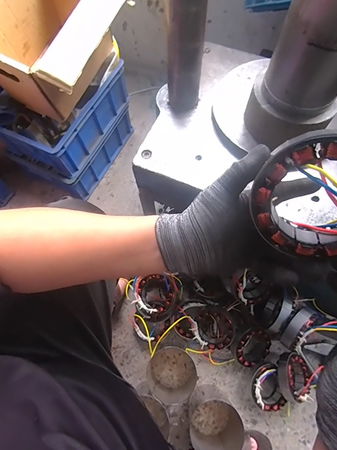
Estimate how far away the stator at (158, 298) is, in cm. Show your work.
Edge pixels: (156, 274), (156, 322)
True size ≈ 14.0 cm
Apparent size = 322 - 274 = 48 px
Focal length ≈ 260 px
Distance = focal length · true size / apparent size = 260 · 14.0 / 48 = 75.8 cm
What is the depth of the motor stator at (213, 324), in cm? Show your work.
Edge pixels: (206, 306), (224, 348)
True size ≈ 13.1 cm
Apparent size = √((224 - 206)² + (348 - 306)²) = 46 px
Distance = focal length · true size / apparent size = 260 · 13.1 / 46 = 74.0 cm
